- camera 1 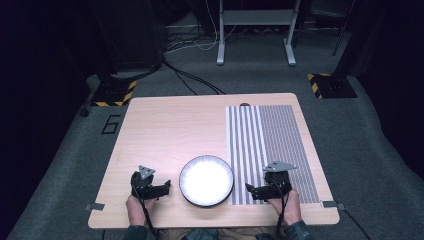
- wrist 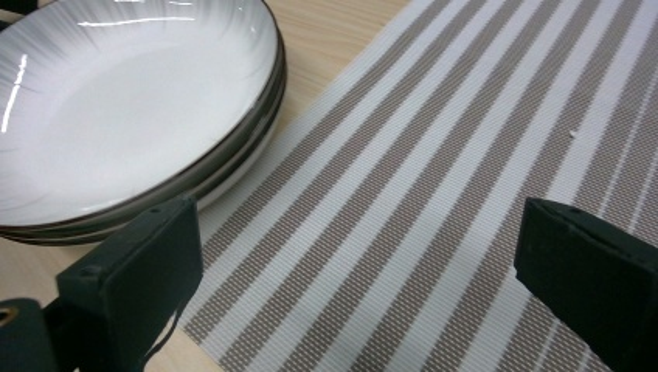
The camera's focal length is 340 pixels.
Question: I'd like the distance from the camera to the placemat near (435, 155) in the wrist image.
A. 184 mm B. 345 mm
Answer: A

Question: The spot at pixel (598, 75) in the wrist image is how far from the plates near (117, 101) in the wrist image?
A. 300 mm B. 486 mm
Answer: A

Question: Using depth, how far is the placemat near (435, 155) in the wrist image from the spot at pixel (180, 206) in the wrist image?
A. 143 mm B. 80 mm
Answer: A

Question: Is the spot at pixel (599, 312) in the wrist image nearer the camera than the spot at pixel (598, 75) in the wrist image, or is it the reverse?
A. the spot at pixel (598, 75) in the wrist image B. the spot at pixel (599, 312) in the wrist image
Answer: B

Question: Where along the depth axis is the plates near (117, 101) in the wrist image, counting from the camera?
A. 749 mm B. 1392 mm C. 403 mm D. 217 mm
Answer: D

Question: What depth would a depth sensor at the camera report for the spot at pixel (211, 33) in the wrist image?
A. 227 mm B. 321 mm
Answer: A

